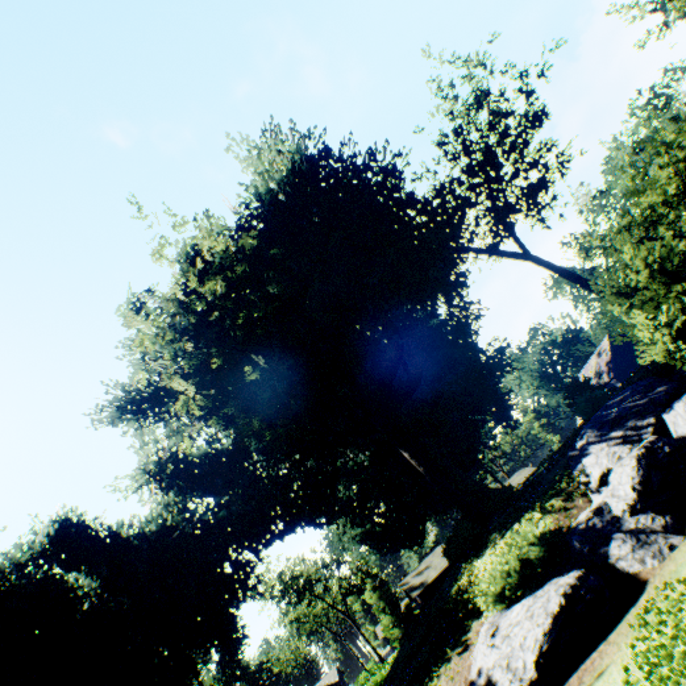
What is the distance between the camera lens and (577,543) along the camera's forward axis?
34.5 ft

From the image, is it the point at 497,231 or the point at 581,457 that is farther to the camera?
the point at 497,231

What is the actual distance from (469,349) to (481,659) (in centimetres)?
3102

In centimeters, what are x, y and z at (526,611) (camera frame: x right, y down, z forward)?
(427, 632, 968)

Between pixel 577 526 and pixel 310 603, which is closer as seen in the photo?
pixel 577 526

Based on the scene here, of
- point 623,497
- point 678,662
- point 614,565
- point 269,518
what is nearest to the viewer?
point 678,662

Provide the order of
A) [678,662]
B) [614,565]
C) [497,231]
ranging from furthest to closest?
[497,231], [614,565], [678,662]

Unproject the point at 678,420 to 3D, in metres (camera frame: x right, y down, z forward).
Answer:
(9.04, 2.13, 11.61)

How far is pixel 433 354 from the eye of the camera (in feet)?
136

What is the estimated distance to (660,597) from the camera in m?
7.85

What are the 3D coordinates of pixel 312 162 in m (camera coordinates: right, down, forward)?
(-1.69, -9.50, 22.94)

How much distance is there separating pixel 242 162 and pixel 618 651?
2987cm

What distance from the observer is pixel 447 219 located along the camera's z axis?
29.3 m

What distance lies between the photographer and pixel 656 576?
883 cm

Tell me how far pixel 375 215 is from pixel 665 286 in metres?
19.4

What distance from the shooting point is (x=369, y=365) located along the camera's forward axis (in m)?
35.0

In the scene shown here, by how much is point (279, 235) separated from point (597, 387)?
3326 cm

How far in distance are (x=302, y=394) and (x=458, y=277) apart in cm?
1421

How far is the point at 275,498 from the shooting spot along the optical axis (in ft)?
87.6

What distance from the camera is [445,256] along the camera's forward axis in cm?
2738

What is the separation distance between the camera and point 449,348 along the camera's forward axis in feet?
129

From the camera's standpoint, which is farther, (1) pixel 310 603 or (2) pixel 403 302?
(1) pixel 310 603

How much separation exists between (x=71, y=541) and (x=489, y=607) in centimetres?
3127
